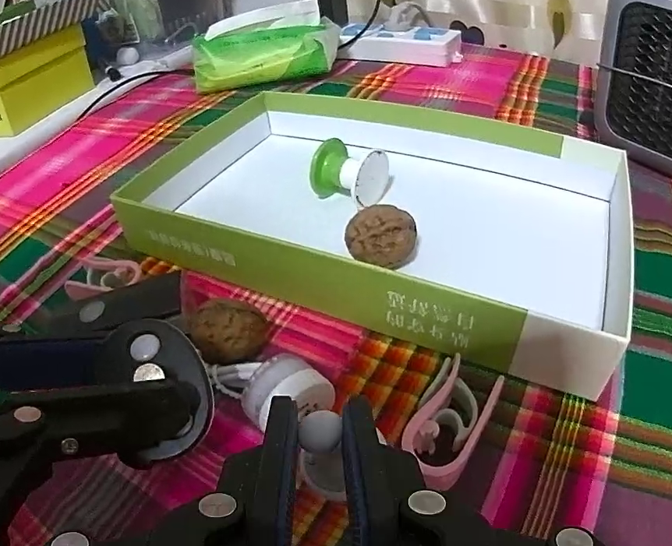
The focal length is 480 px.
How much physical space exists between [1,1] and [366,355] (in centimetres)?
62.0

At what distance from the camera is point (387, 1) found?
1.762 feet

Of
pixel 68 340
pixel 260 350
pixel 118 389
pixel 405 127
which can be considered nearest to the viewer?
pixel 118 389

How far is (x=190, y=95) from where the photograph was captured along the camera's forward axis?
0.440 metres

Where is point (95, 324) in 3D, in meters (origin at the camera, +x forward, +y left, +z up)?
(0.179, 0.099, -0.021)

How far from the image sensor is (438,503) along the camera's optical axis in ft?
0.252

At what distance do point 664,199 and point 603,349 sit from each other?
0.184 m

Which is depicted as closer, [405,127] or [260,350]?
[260,350]

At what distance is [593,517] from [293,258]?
145mm

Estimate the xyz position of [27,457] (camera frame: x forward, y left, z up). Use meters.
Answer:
(0.084, 0.067, -0.040)

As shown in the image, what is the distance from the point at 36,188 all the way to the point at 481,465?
372 mm

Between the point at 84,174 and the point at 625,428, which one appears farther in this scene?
the point at 84,174

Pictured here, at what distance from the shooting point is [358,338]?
0.193m

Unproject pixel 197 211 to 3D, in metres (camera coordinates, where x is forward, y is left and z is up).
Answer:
(0.271, 0.080, 0.036)

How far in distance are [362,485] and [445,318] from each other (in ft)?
0.307

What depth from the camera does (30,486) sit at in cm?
8.2

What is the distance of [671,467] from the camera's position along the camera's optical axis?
0.133m

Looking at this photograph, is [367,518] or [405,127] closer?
[367,518]

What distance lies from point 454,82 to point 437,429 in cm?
35.8

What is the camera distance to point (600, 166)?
9.42 inches

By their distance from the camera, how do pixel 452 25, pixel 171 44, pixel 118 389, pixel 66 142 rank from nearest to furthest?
pixel 118 389 < pixel 66 142 < pixel 452 25 < pixel 171 44

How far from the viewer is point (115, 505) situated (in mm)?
141

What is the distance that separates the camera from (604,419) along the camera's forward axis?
0.153 meters
